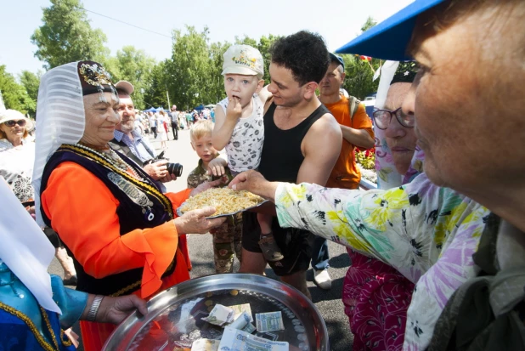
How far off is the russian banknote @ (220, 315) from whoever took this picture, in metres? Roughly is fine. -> 0.94m.
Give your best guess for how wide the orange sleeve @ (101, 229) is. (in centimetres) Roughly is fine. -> 22cm.
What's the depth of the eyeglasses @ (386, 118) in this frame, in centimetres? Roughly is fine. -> 111cm.
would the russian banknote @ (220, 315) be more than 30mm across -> Yes.
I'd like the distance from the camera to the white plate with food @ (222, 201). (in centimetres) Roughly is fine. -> 133cm.
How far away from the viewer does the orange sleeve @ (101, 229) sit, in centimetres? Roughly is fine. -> 103cm.
